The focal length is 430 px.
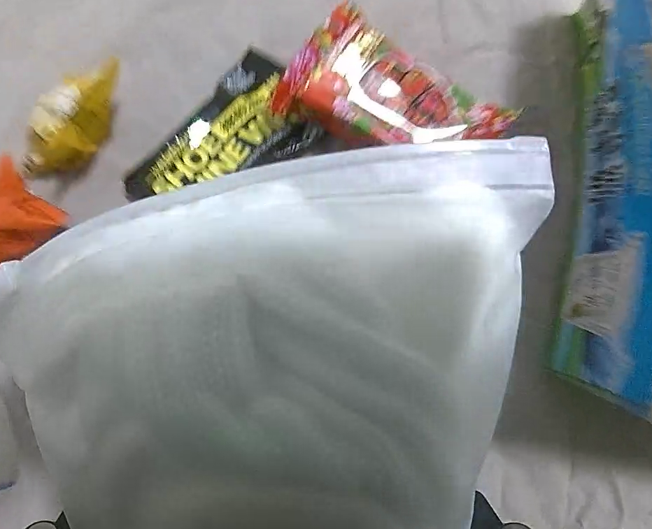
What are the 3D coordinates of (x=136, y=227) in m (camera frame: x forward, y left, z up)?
(0.065, 0.030, 0.007)

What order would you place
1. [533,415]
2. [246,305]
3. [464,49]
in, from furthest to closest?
[464,49], [533,415], [246,305]

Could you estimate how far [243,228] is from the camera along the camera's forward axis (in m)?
0.063

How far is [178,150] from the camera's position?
0.206 metres

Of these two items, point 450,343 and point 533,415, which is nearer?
point 450,343

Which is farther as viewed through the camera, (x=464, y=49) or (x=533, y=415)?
(x=464, y=49)

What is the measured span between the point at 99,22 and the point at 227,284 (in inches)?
10.74

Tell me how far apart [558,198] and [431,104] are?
0.256 feet

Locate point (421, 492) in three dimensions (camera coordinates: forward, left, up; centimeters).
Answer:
(6.4, -1.7, -3.8)

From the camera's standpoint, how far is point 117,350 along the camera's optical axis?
2.47 inches

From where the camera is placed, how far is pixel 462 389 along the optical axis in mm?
65

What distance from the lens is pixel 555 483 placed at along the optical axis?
0.576 ft

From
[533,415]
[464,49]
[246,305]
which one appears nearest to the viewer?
[246,305]

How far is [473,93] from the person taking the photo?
0.205 m

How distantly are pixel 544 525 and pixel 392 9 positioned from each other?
0.289 m

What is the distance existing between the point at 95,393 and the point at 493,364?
0.068 metres

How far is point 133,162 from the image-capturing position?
21.1 cm

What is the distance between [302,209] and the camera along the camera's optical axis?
6.4cm

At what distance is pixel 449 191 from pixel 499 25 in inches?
8.34

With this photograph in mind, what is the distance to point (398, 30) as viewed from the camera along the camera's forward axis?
21.3cm

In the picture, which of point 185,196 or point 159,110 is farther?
point 159,110

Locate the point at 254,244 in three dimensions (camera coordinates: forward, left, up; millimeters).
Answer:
(63, 10, 3)
